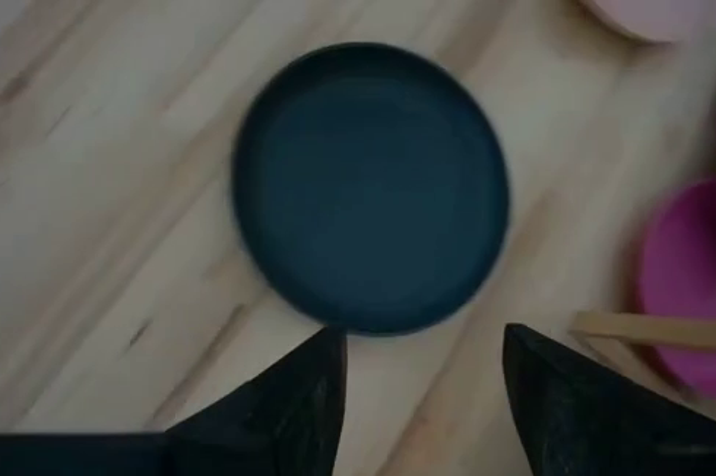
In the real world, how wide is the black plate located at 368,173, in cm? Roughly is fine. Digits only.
20
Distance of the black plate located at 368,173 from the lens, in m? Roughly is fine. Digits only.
0.34
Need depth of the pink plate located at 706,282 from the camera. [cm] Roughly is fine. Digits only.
45
